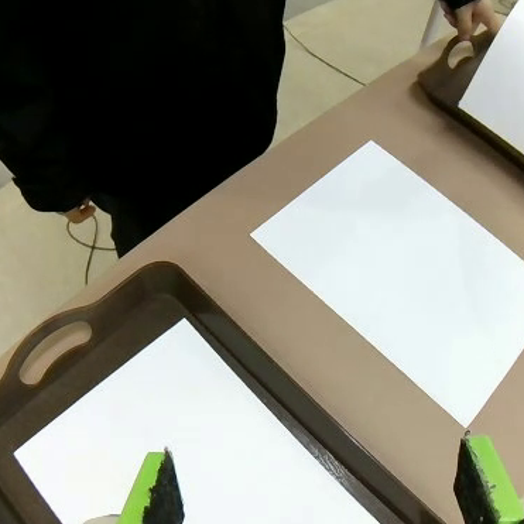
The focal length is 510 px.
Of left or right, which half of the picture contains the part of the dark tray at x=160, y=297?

left

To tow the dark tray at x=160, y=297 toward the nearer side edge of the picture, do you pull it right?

no

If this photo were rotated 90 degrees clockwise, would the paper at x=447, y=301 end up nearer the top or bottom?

bottom

